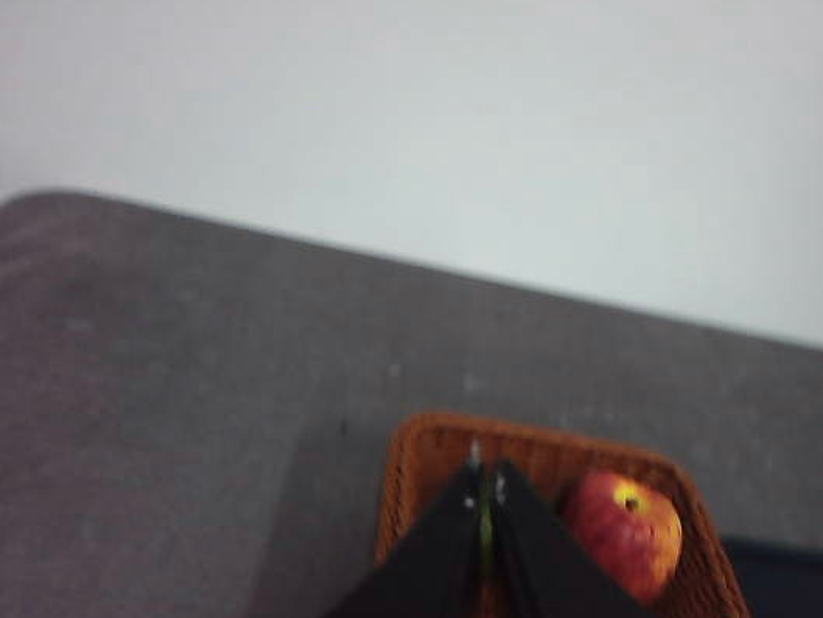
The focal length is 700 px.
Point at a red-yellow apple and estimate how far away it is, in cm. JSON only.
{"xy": [624, 530], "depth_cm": 38.1}
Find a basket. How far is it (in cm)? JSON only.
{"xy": [419, 463], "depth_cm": 42.6}
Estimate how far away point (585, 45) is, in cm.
65.3
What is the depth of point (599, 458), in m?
0.458
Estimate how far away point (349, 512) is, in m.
0.445
